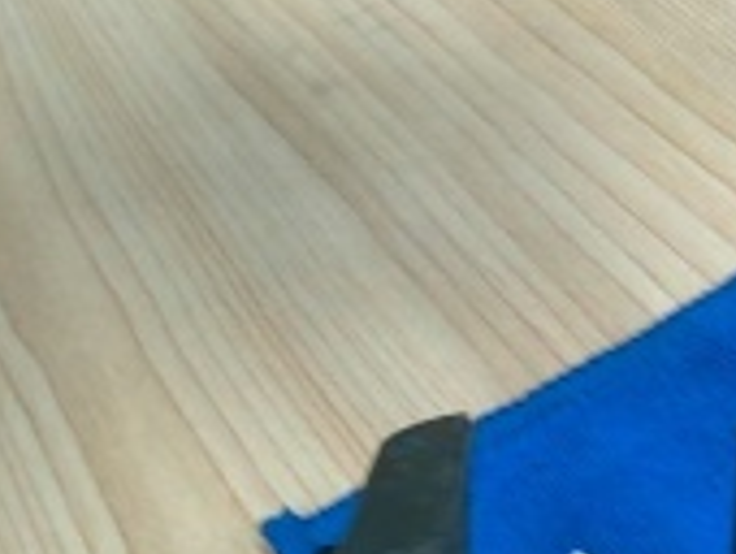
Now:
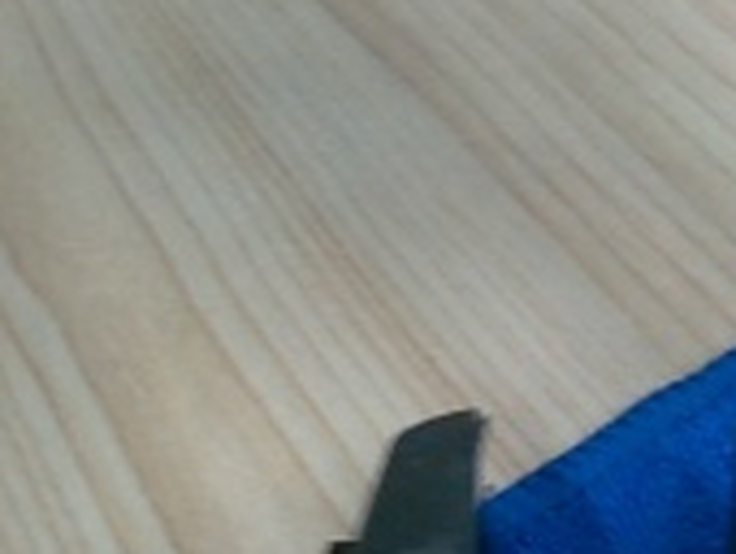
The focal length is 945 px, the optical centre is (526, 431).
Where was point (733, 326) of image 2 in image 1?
[561, 362]
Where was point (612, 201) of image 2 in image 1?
[476, 266]
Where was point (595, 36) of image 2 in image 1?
[476, 133]
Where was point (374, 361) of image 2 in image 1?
[280, 395]
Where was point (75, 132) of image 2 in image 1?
[64, 223]
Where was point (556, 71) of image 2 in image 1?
[442, 163]
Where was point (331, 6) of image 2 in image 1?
[268, 116]
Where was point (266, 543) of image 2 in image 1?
[190, 532]
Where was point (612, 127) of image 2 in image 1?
[482, 207]
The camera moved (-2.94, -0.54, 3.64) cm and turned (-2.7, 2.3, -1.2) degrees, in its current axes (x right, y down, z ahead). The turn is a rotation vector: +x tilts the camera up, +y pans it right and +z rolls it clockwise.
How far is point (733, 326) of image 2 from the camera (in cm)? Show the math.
In image 1: (561, 362)
Lens distortion: small
With the camera's turn undone = (561, 362) rotated by (2.7, -2.3, 1.2) degrees = (525, 317)
Disparity in x = 525 - 733 = -208 px
Pixels from centre = 525 - 526 = -1 px
Depth = (focal length * move right - pixels from centre * move ahead) / disparity = (945 * (-2.94) - (-1) * 3.64) / (-208) = (-2778.3 - (-3.64)) / (-208) = -2774.66 / (-208) = 13.3 cm
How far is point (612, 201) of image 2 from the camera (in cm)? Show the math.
In image 1: (476, 266)
Lens distortion: small
With the camera's turn undone = (476, 266) rotated by (2.7, -2.3, 1.2) degrees = (441, 218)
Disparity in x = 441 - 612 = -171 px
Pixels from centre = 441 - 526 = -85 px
Depth = (focal length * move right - pixels from centre * move ahead) / disparity = (945 * (-2.94) - (-85) * 3.64) / (-171) = (-2778.3 - (-309.4)) / (-171) = -2468.9 / (-171) = 14.4 cm
